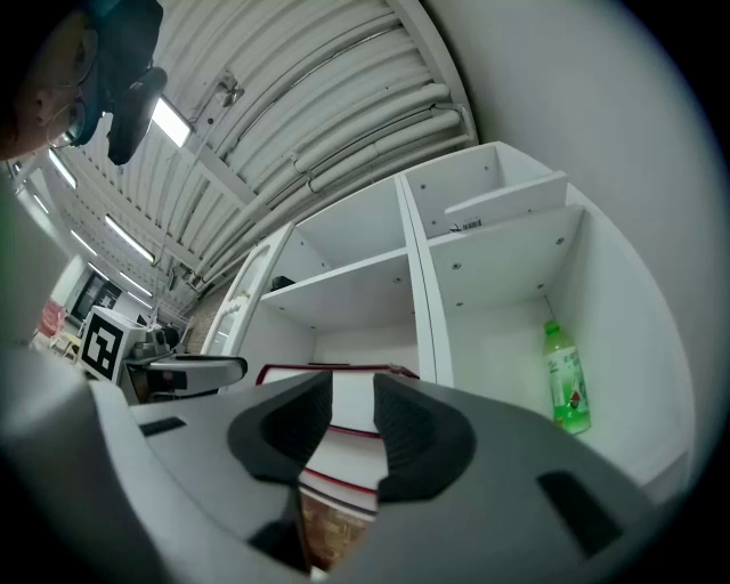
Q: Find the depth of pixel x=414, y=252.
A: about 23.6 cm
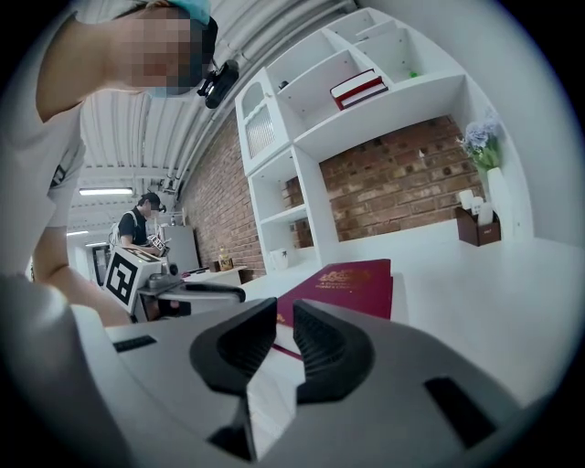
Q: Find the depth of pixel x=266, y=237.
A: about 65.4 cm
